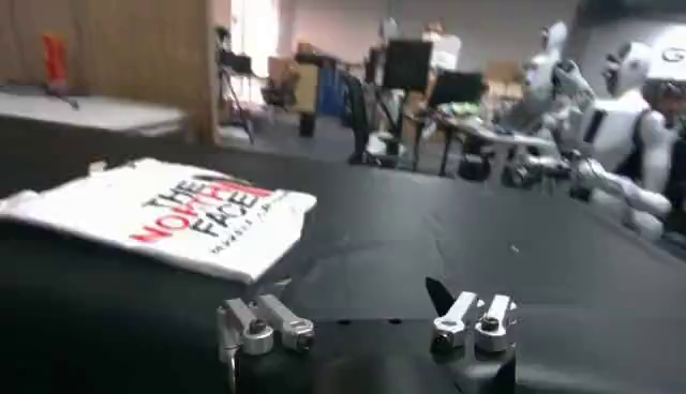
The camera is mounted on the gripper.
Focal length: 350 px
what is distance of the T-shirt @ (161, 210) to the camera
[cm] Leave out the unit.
40
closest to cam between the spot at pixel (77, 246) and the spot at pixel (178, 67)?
spot at pixel (77, 246)
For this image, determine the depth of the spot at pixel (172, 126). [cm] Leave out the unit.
124
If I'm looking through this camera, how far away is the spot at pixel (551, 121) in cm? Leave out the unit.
198
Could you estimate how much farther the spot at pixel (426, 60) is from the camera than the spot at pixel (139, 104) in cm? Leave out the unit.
95
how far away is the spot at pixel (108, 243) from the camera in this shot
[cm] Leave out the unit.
34
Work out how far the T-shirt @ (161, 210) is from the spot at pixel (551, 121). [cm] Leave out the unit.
215
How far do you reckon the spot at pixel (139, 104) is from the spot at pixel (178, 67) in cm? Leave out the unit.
24
